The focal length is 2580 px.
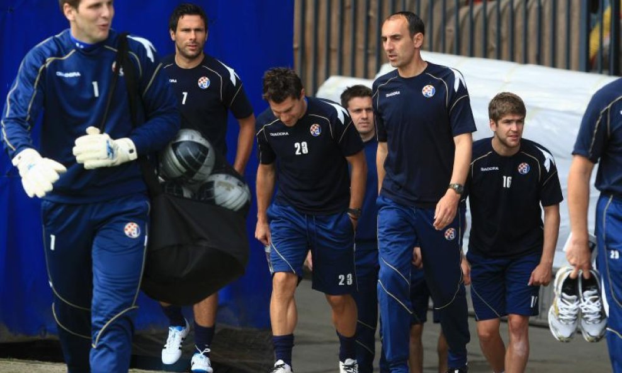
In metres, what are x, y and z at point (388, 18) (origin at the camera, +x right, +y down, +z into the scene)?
(0.46, -1.00, 15.38)

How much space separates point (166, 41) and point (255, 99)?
0.74m

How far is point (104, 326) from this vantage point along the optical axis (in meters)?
11.7

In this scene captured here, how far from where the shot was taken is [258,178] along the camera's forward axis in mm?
16703

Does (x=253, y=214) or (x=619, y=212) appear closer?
(x=619, y=212)

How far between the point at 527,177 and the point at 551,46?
9150mm

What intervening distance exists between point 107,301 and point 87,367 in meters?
1.13

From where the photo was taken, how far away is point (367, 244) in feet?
55.8

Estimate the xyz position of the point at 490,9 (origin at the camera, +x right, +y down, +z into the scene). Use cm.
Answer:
(176, -175, 2533)

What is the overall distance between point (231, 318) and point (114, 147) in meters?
7.03

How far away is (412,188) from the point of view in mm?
15055

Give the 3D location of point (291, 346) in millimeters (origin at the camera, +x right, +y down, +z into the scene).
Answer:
(-122, 981, 15797)

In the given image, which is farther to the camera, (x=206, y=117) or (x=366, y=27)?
(x=366, y=27)

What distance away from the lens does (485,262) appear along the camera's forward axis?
51.5ft

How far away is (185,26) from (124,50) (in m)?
4.67

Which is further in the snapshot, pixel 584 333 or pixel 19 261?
pixel 19 261

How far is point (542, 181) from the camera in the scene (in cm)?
1541

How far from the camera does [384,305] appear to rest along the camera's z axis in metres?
15.0

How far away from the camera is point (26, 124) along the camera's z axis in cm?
1168

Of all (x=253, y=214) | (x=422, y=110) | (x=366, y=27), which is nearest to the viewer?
(x=422, y=110)

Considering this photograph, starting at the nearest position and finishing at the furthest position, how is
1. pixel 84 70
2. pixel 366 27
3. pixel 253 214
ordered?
pixel 84 70
pixel 253 214
pixel 366 27

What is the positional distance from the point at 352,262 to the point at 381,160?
862 millimetres

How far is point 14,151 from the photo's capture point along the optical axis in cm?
1144
